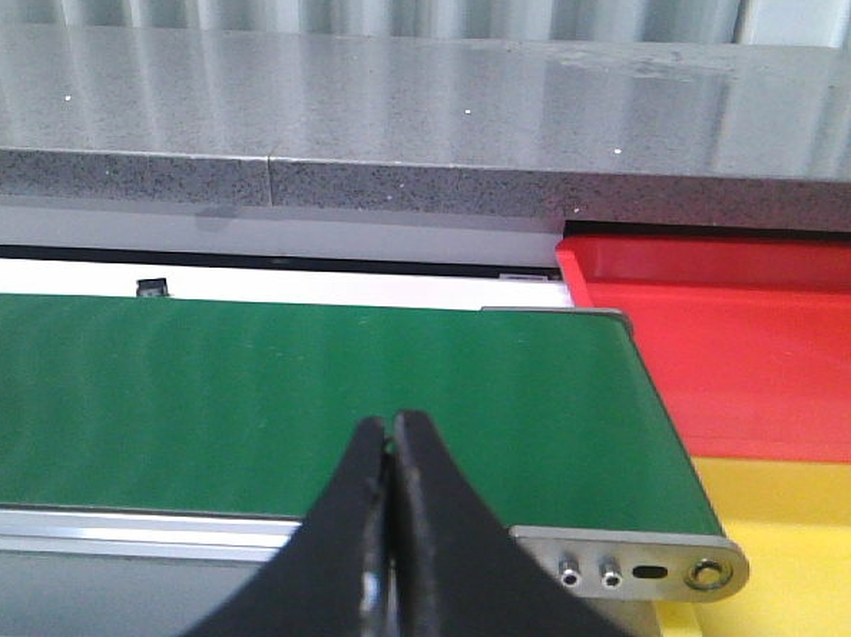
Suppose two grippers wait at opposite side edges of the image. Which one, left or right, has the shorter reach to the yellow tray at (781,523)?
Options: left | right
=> right
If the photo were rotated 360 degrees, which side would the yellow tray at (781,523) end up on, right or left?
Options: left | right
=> right
